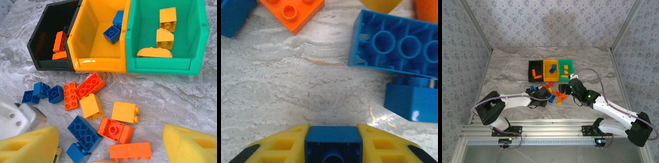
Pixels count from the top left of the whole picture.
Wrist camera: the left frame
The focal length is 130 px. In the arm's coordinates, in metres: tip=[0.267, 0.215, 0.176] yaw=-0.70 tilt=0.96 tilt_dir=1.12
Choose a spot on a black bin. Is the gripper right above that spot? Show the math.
Black bin: at (50, 64)
Going straight down, the gripper lands at: (141, 141)
Error right in the picture ≈ -0.190 m
Error up in the picture ≈ 0.175 m
Picture right, in the arm's axes = (cos(yaw), sin(yaw)) = (cos(-0.70), sin(-0.70)) = (0.765, -0.644)
Picture up, in the arm's axes = (-sin(yaw), cos(yaw)) = (0.644, 0.765)
Move = error right × picture right + error up × picture up = -0.190 × (0.765, -0.644) + 0.175 × (0.644, 0.765) = (-0.033, 0.256) m
Target = tip + move = (0.267, 0.215) + (-0.033, 0.256) = (0.234, 0.471) m
Distance to move = √((-0.033)² + 0.256²) = 0.258 m
Lined up (within 0.02 m)? 0.258 ≥ 0.02, so no
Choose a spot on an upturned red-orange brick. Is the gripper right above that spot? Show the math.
Upturned red-orange brick: at (115, 130)
Going straight down, the gripper lands at: (141, 141)
Error right in the picture ≈ -0.043 m
Error up in the picture ≈ 0.020 m
Picture right, in the arm's axes = (cos(yaw), sin(yaw)) = (cos(-0.70), sin(-0.70)) = (0.765, -0.644)
Picture up, in the arm's axes = (-sin(yaw), cos(yaw)) = (0.644, 0.765)
Move = error right × picture right + error up × picture up = -0.043 × (0.765, -0.644) + 0.020 × (0.644, 0.765) = (-0.020, 0.043) m
Target = tip + move = (0.267, 0.215) + (-0.020, 0.043) = (0.247, 0.258) m
Distance to move = √((-0.020)² + 0.043²) = 0.047 m
Lined up (within 0.02 m)? 0.047 ≥ 0.02, so no
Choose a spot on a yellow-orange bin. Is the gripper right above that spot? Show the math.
Yellow-orange bin: at (101, 64)
Going straight down, the gripper lands at: (141, 141)
Error right in the picture ≈ -0.057 m
Error up in the picture ≈ 0.143 m
Picture right, in the arm's axes = (cos(yaw), sin(yaw)) = (cos(-0.70), sin(-0.70)) = (0.765, -0.644)
Picture up, in the arm's axes = (-sin(yaw), cos(yaw)) = (0.644, 0.765)
Move = error right × picture right + error up × picture up = -0.057 × (0.765, -0.644) + 0.143 × (0.644, 0.765) = (0.048, 0.146) m
Target = tip + move = (0.267, 0.215) + (0.048, 0.146) = (0.315, 0.361) m
Distance to move = √(0.048² + 0.146²) = 0.154 m
Lined up (within 0.02 m)? 0.154 ≥ 0.02, so no
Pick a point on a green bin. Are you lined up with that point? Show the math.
Green bin: at (159, 64)
Going straight down, the gripper lands at: (141, 141)
Error right in the picture ≈ 0.051 m
Error up in the picture ≈ 0.118 m
Picture right, in the arm's axes = (cos(yaw), sin(yaw)) = (cos(-0.70), sin(-0.70)) = (0.765, -0.644)
Picture up, in the arm's axes = (-sin(yaw), cos(yaw)) = (0.644, 0.765)
Move = error right × picture right + error up × picture up = 0.051 × (0.765, -0.644) + 0.118 × (0.644, 0.765) = (0.115, 0.057) m
Target = tip + move = (0.267, 0.215) + (0.115, 0.057) = (0.382, 0.272) m
Distance to move = √(0.115² + 0.057²) = 0.128 m
Lined up (within 0.02 m)? 0.128 ≥ 0.02, so no
